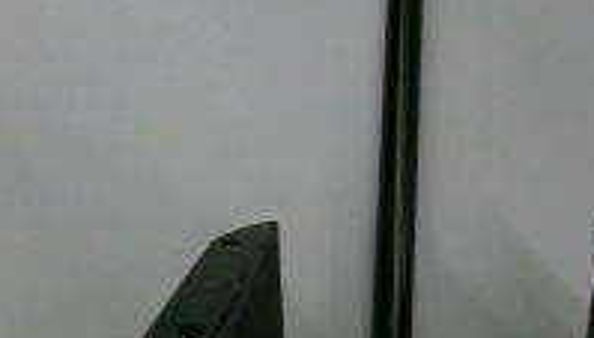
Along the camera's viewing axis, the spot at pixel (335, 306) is 11.8 cm out.
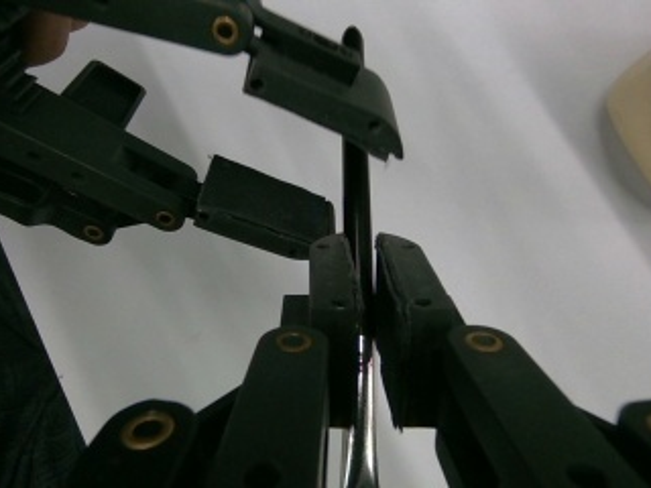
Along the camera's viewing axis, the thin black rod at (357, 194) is 9.7 cm out.
